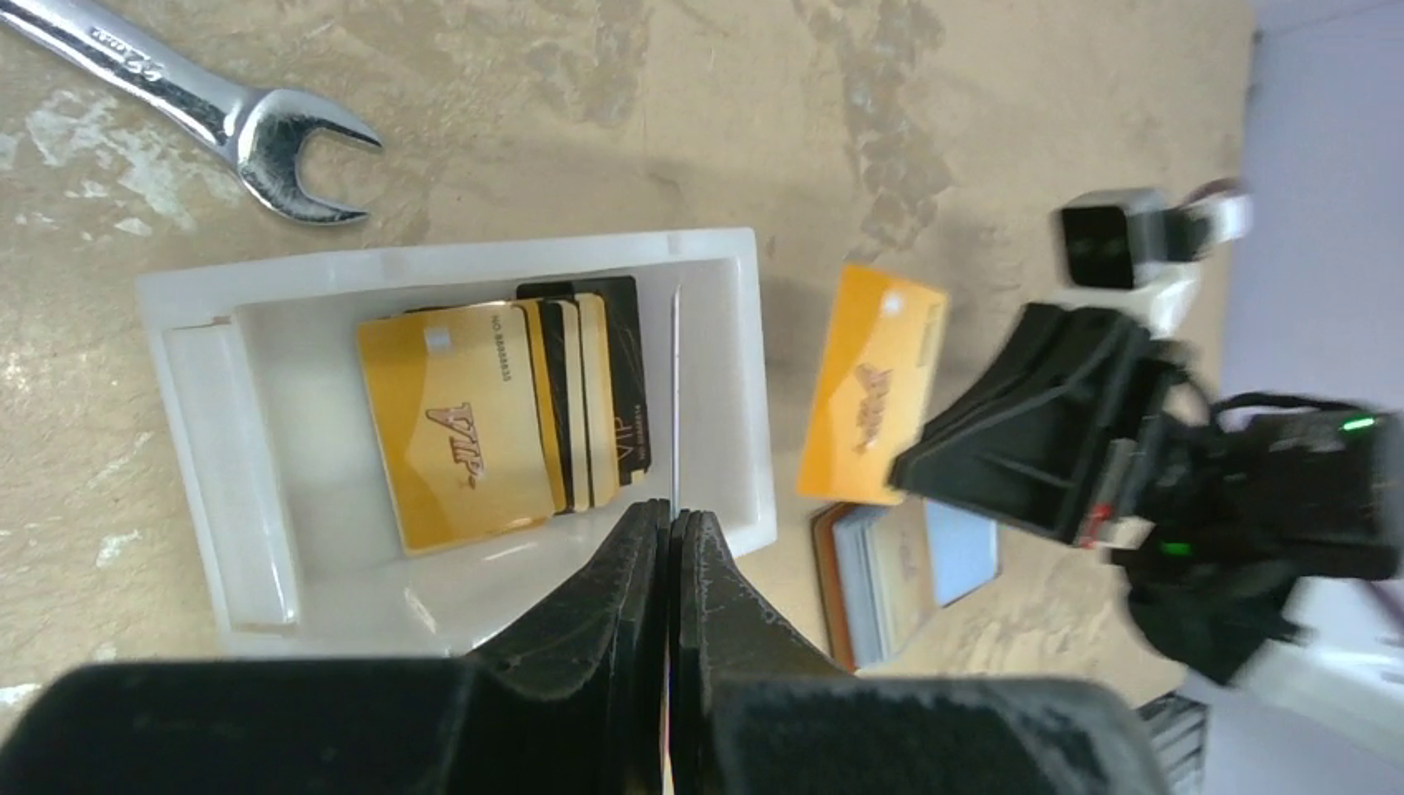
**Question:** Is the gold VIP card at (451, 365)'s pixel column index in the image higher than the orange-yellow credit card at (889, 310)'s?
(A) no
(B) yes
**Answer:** A

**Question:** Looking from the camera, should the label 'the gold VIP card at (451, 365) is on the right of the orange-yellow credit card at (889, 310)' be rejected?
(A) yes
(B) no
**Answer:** A

